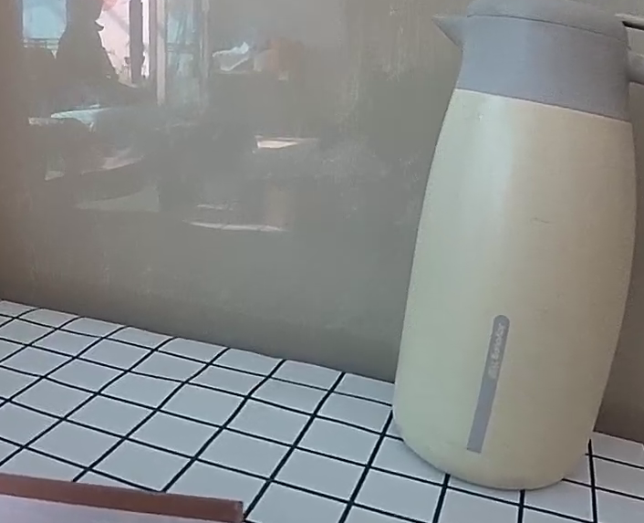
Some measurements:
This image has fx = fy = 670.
The z-distance from the camera to the spot at [10, 37] is 56.1 centimeters.
Of the pair the spot at [364, 266] and the spot at [518, 193], the one farther out is the spot at [364, 266].
Measured point to point, the spot at [10, 37] and the spot at [79, 439] are 39.5 centimeters apart.
From the lens, the spot at [166, 482] is about 34.8 centimeters away.
Going straight from the spot at [364, 266] to the spot at [154, 365] covers 17.3 centimeters.
The distance between the lens and the spot at [154, 365] is 48.3 centimeters.
The 3D distance between the spot at [518, 193] and the spot at [588, 517] comes to 18.5 centimeters.
